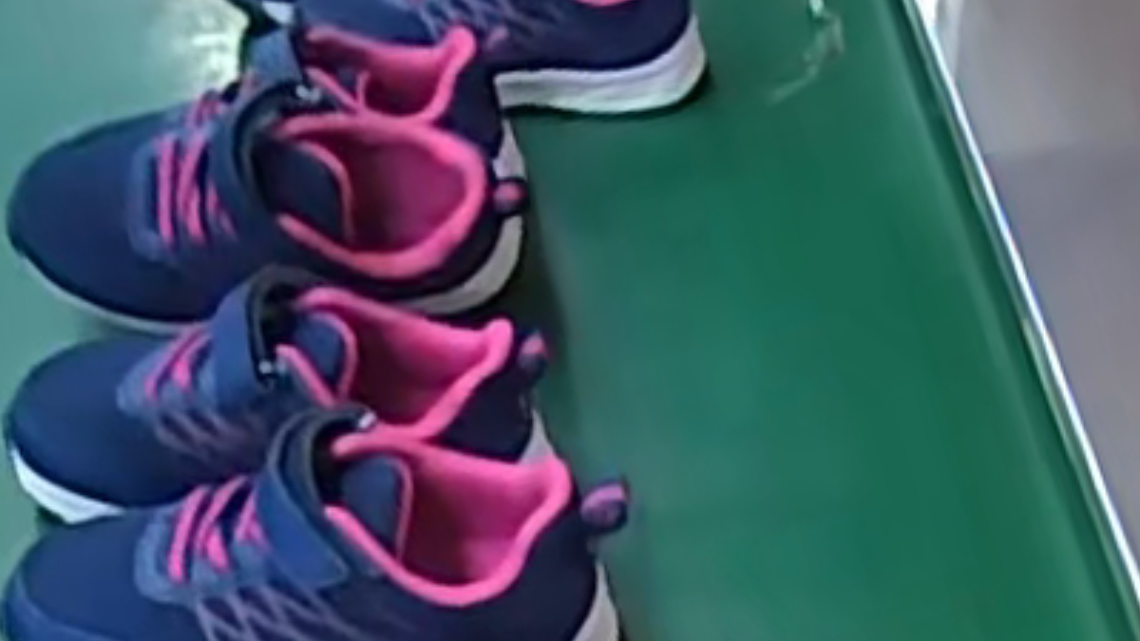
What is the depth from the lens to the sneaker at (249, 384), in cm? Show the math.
Edges: (3, 421), (542, 345)
Real span across the line of sight: about 16.9 cm
Span in pixels = sqrt((542 - 3)^2 + (421 - 345)^2) = 544 px
Focal length: about 1870 px
Distance = focal length * real span / span in pixels = 1870 * 16.9 / 544 = 58.1 cm
